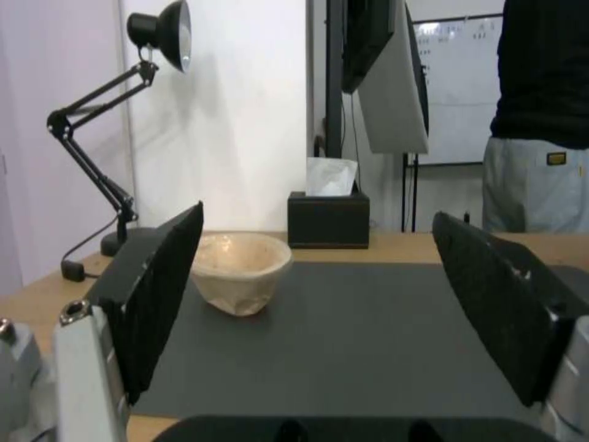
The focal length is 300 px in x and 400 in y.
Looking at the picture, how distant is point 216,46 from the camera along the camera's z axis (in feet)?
2.757

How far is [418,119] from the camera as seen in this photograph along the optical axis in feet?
5.605

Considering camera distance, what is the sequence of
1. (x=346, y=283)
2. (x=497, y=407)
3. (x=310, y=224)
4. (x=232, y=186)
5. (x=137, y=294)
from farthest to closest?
1. (x=232, y=186)
2. (x=310, y=224)
3. (x=346, y=283)
4. (x=497, y=407)
5. (x=137, y=294)

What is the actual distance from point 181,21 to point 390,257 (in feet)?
2.069

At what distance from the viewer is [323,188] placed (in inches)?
29.88

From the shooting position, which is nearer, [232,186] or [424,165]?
[232,186]

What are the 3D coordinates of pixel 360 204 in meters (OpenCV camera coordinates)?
(0.158, -0.034, 0.711)

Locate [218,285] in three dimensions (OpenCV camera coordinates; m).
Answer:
(-0.108, 0.066, 0.426)

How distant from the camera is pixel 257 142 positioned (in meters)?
0.861

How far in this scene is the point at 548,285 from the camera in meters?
0.085

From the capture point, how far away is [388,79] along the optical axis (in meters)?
1.764

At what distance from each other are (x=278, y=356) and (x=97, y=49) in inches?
34.67

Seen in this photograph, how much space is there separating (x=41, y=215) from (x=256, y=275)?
917 mm

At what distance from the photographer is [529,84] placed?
1022 millimetres

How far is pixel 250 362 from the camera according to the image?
362mm

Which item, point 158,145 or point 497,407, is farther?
point 158,145

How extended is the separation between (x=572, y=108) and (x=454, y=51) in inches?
69.55

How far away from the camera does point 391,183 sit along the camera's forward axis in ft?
9.739

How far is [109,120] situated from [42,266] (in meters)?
0.433

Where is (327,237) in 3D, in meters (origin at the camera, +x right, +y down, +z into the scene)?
(0.082, 0.024, 0.724)

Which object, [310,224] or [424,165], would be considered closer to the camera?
[310,224]

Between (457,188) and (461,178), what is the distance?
76 millimetres

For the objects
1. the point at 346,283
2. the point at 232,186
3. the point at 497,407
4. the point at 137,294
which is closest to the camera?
the point at 137,294
